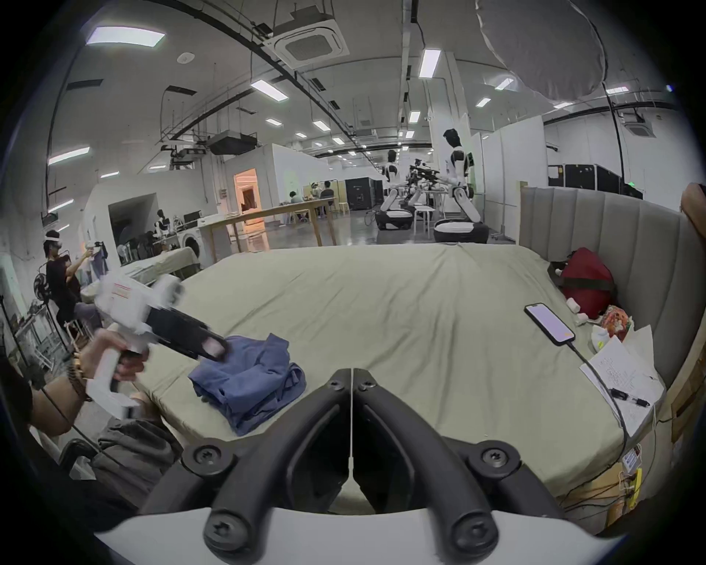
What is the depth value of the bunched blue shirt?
Roughly 266 millimeters.
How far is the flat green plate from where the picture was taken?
Not found.
